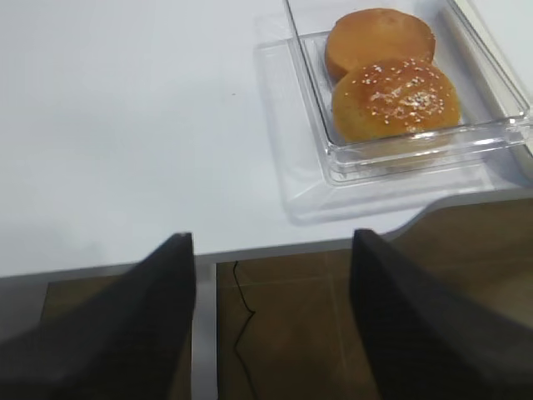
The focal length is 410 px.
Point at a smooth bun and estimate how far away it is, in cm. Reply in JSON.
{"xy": [367, 37], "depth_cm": 35.9}
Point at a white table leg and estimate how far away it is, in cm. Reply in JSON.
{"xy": [204, 387], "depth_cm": 97.4}
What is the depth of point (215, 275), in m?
1.12
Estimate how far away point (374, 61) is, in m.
0.32
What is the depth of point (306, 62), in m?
0.38
